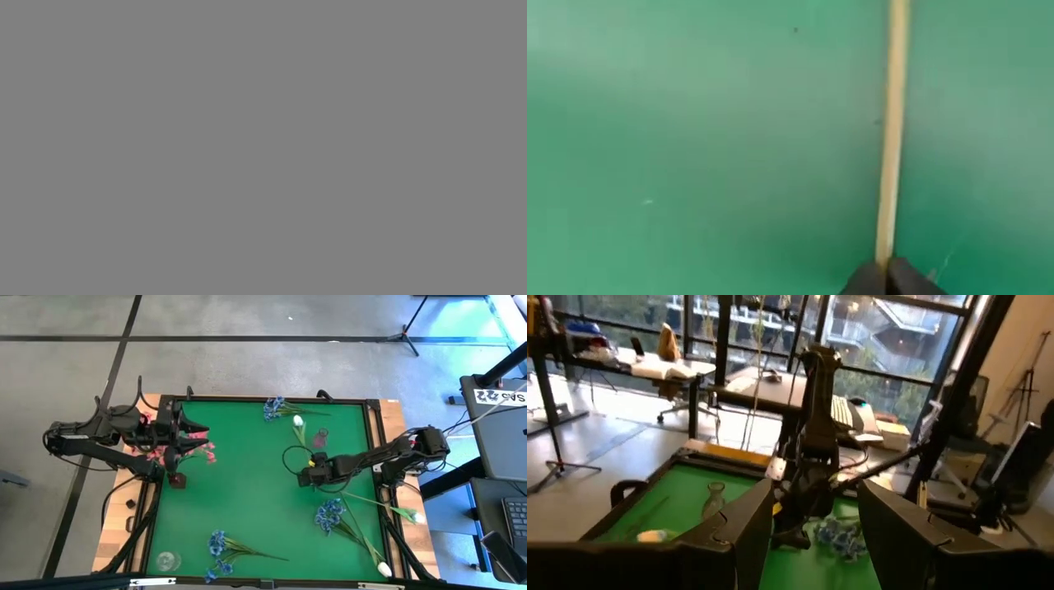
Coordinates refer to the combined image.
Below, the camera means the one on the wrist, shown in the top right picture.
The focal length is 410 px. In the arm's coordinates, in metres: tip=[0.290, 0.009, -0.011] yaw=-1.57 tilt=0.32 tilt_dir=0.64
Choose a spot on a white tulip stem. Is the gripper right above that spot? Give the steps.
White tulip stem: at (891, 126)
Spot straight below the gripper: (885, 279)
Gap right in the image ≈ 0.001 m
Gap up in the image ≈ 0.040 m
Image right, in the arm's axes = (cos(yaw), sin(yaw)) = (cos(-1.57), sin(-1.57)) = (0.001, -1.000)
Image up, in the arm's axes = (-sin(yaw), cos(yaw)) = (1.000, 0.001)
Move = gap right × image right + gap up × image up = 0.001 × (0.001, -1.000) + 0.040 × (1.000, 0.001) = (0.040, -0.001) m
Target = tip + move = (0.290, 0.009) + (0.040, -0.001) = (0.330, 0.008) m
Length of the move = √(0.040² + (-0.001)²) = 0.040 m
Lined up (within 0.02 m)? 0.040 ≥ 0.02, so no
